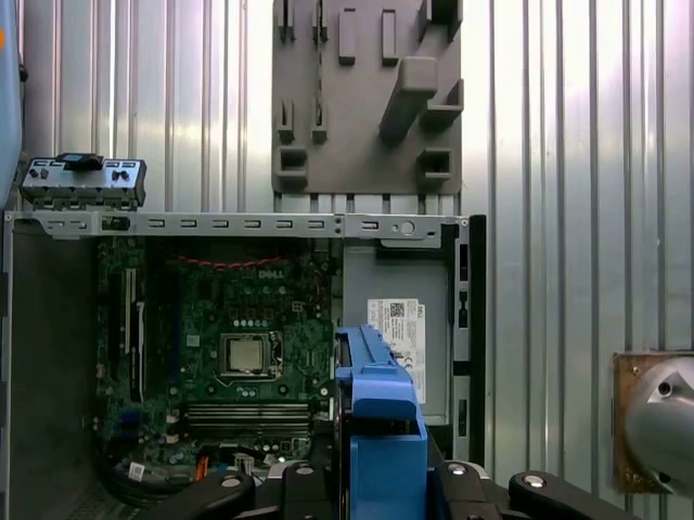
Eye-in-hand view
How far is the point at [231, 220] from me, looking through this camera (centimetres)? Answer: approx. 29.6cm
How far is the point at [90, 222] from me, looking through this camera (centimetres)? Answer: approx. 29.2cm
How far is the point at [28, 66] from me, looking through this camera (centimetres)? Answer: approx. 45.5cm
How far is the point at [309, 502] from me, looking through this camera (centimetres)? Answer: approx. 9.3cm
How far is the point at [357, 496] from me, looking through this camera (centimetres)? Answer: approx. 11.3cm
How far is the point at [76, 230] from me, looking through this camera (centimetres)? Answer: approx. 29.1cm
